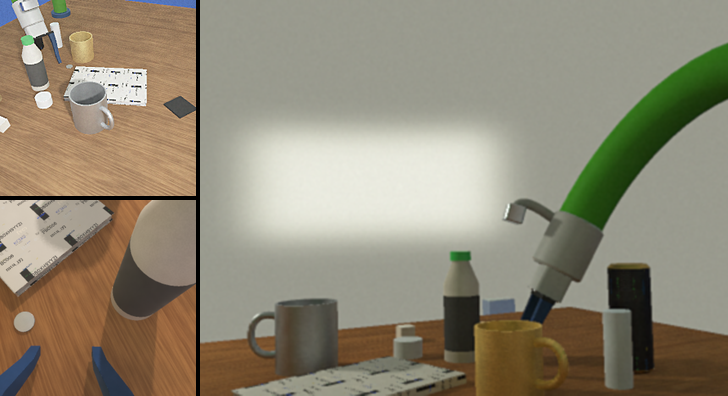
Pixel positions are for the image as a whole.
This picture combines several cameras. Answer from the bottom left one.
### How far is the bottle at (x=180, y=244) from the book at (x=22, y=225) (centimetres)?
The distance separating the bottle at (x=180, y=244) and the book at (x=22, y=225) is roughly 18.7cm.

### How far is the surface at (x=194, y=336) from the coin at (x=24, y=321) (centimetres)?
The distance separating the surface at (x=194, y=336) and the coin at (x=24, y=321) is roughly 17.4cm.

### How far is the surface at (x=22, y=202) from the surface at (x=157, y=323) (centimetres)?
The distance separating the surface at (x=22, y=202) and the surface at (x=157, y=323) is roughly 21.2cm.

### How far is the surface at (x=76, y=256) from the surface at (x=70, y=211) (centimetres)?
The distance separating the surface at (x=76, y=256) and the surface at (x=70, y=211) is roughly 5.6cm.

### How far is the surface at (x=121, y=256) from the surface at (x=15, y=327) (centimetres)?
The distance separating the surface at (x=121, y=256) and the surface at (x=15, y=327) is roughly 14.1cm.

### What depth would a depth sensor at the camera report for the book at (x=22, y=225) (centimetres)?
The book at (x=22, y=225) sits 21.1cm from the camera.

### What distance is the coin at (x=24, y=321) from the camera at (centimetres)?
The estimated depth of the coin at (x=24, y=321) from the camera is 18.4cm.

### How far off is the surface at (x=194, y=336) from whoever took this picture (centimetres)?
Relative to the camera, the surface at (x=194, y=336) sits at a depth of 19.4cm.

